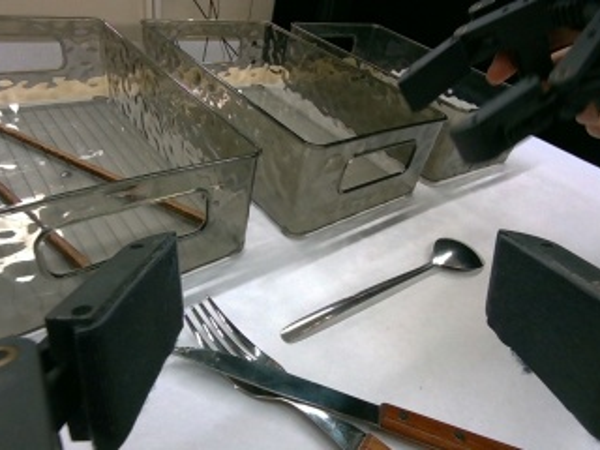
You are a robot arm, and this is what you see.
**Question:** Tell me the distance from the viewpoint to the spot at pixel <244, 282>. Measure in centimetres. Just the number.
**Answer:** 25.5

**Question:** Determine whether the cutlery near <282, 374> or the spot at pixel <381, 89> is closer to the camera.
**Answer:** cutlery near <282, 374>

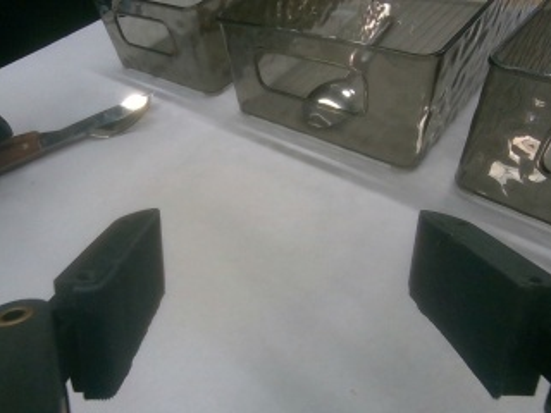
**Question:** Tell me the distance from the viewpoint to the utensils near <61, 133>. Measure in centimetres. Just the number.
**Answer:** 30.8

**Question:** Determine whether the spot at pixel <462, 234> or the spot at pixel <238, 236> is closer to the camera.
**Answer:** spot at pixel <462, 234>

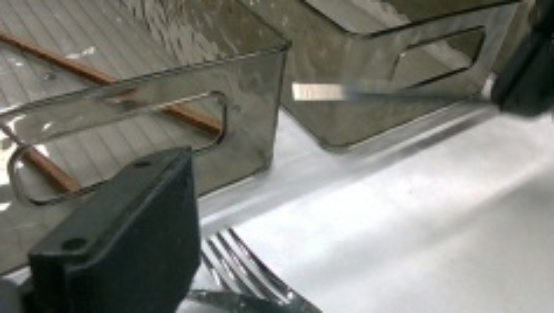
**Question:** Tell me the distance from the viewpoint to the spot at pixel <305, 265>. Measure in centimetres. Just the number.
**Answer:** 23.2

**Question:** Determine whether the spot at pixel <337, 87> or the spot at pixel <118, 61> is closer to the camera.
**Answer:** spot at pixel <337, 87>

